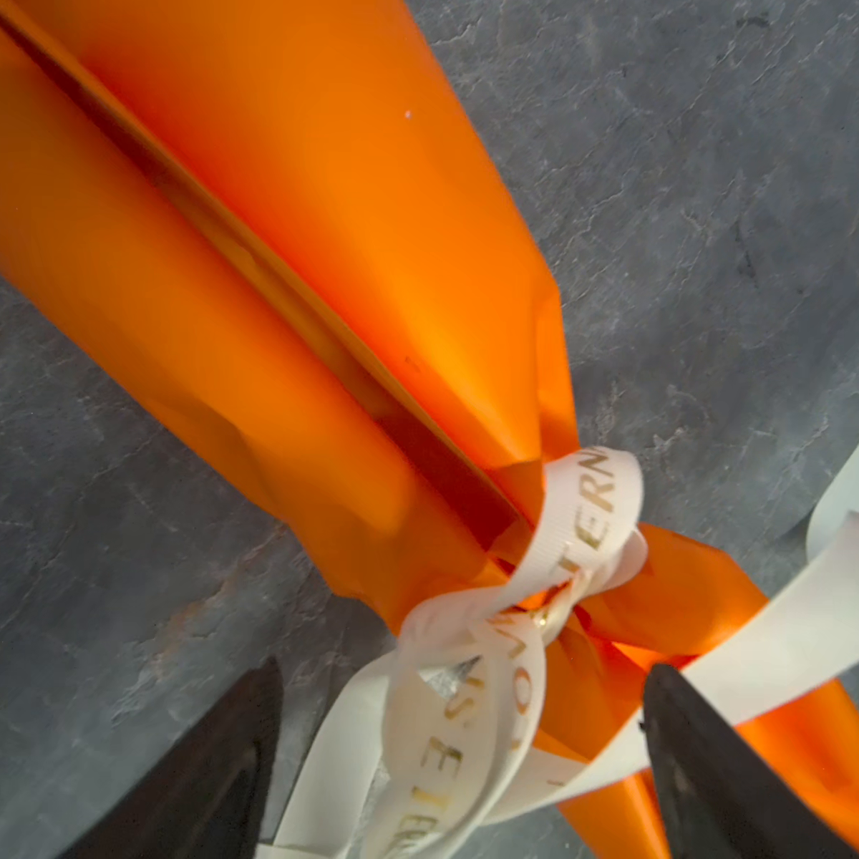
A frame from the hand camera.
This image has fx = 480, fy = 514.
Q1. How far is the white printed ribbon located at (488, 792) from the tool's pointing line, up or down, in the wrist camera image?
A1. down 2.8cm

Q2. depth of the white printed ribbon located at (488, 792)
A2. 10.6cm

